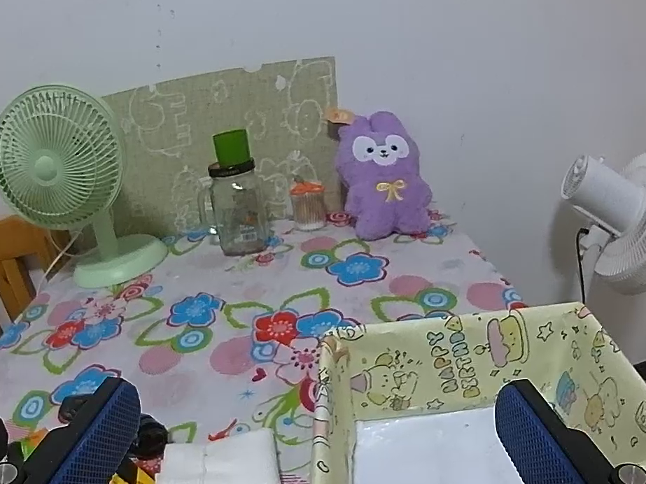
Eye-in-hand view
What gripper opening do I need for the purple plush bunny at (376,160)?
120 millimetres or so.
Compare the depth of the purple plush bunny at (376,160) and the yellow box at (453,362); which is closer to the camera?
The yellow box sits closer.
